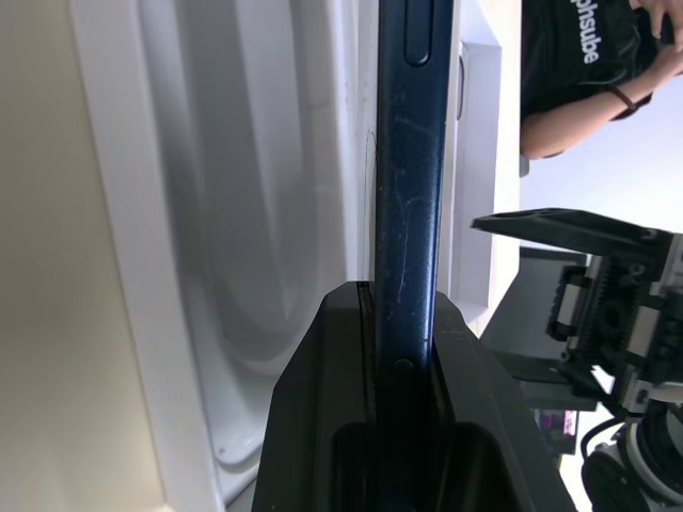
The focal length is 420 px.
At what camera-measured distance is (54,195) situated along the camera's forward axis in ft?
0.285

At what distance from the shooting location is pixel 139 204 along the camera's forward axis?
3.85 inches

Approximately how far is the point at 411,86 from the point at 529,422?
0.052 meters

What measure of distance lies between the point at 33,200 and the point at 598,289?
0.195 m

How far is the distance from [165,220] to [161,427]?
0.190ft

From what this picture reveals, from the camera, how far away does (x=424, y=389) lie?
0.064 metres

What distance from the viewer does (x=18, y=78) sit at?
0.259 feet

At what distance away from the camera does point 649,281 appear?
0.158 m

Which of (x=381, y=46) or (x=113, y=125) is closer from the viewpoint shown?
(x=381, y=46)

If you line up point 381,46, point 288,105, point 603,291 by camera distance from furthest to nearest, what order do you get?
point 603,291
point 288,105
point 381,46

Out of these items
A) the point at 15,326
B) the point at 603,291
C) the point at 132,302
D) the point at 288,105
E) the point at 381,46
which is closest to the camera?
the point at 381,46

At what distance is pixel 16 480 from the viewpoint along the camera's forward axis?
0.087 m

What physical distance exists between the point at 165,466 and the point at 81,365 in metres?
0.039

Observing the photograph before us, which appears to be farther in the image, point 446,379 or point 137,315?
point 137,315

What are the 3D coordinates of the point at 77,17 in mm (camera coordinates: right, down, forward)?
(-57, -51, 88)

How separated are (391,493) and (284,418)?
22 mm

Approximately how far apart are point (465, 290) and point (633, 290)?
0.169 metres

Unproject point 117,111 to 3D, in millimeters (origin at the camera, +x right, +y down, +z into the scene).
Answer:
(-50, -33, 92)

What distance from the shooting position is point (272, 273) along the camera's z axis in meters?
0.140

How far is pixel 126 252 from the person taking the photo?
0.333 ft

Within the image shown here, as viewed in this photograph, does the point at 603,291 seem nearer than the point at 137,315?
No

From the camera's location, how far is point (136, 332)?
11.0 centimetres

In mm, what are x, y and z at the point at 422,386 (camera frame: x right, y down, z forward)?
(12, 20, 64)
